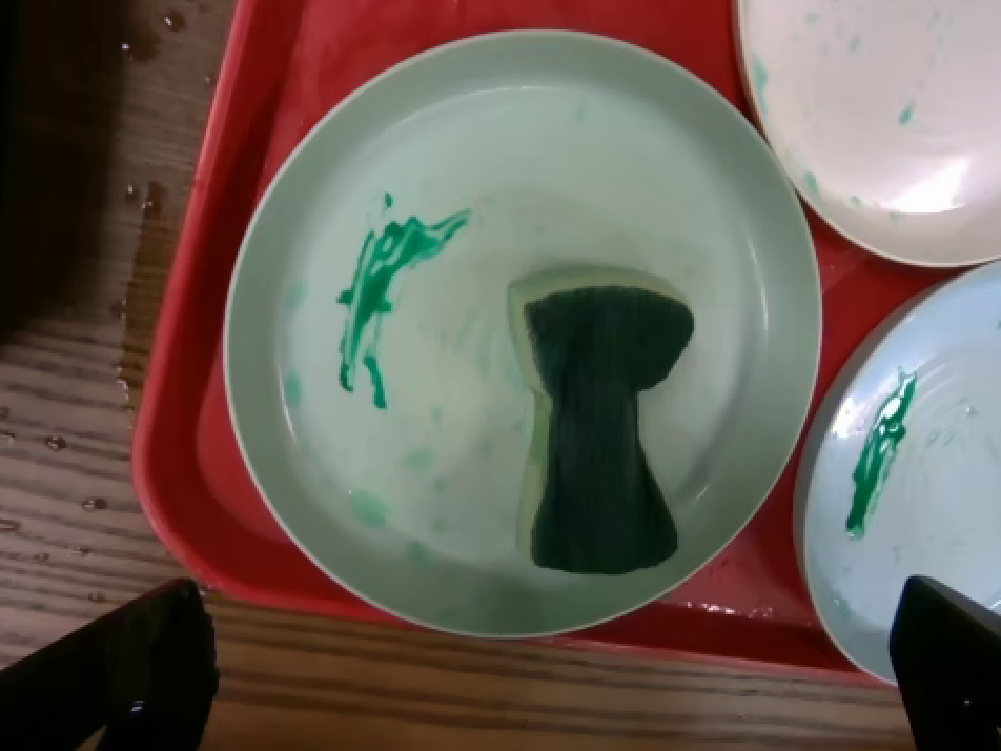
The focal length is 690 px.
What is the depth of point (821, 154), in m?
0.238
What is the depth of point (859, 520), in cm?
27.8
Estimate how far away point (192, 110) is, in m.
0.185
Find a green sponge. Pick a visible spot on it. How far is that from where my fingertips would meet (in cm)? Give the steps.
Where the fingertips would meet: at (547, 617), depth ≈ 9.5 cm
Green sponge: at (602, 318), depth ≈ 19.4 cm
Ahead = object depth − fingertip depth = 19.4 − 9.5 = 9.9 cm
Right of the fingertips ≈ 1.5 cm
Down from the fingertips ≈ -5.0 cm
Straight-line distance = √(ahead² + right² + down²) = √(9.9² + 1.5² + (-5.0)²) = 11.2 cm
